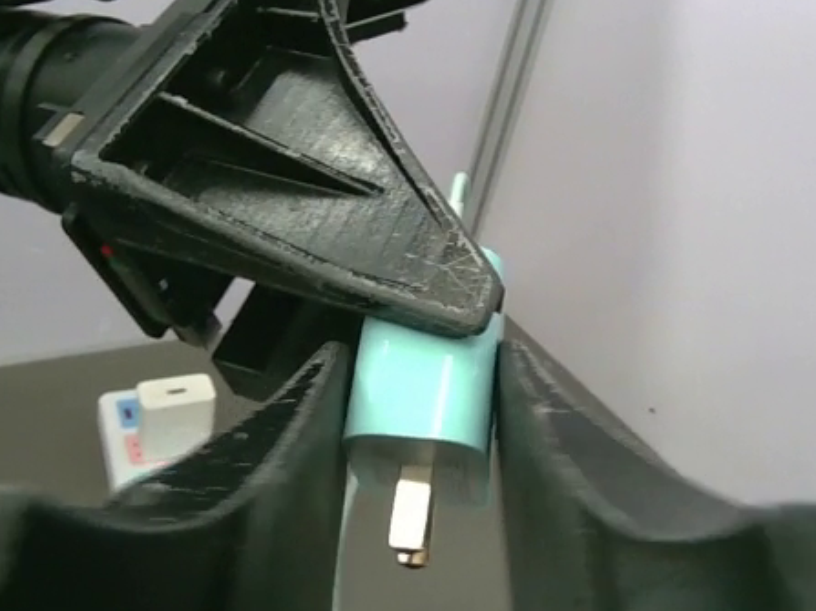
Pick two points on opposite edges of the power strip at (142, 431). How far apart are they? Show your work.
Real span ≈ 9.4 cm
Edge pixels: (103, 444), (215, 409)
Apparent span = √((215 - 103)² + (444 - 409)²) = 117 px
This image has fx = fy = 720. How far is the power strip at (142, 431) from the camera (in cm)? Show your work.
Distance from the camera = focal length × real span / apparent span = 720 × 9.4 / 117 = 57.8 cm
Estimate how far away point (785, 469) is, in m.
0.658
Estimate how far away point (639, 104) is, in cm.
74.7
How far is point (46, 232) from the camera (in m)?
0.677
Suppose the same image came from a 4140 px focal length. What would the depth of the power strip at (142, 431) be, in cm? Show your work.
Distance from the camera = focal length × real span / apparent span = 4140 × 9.4 / 117 = 332.6 cm
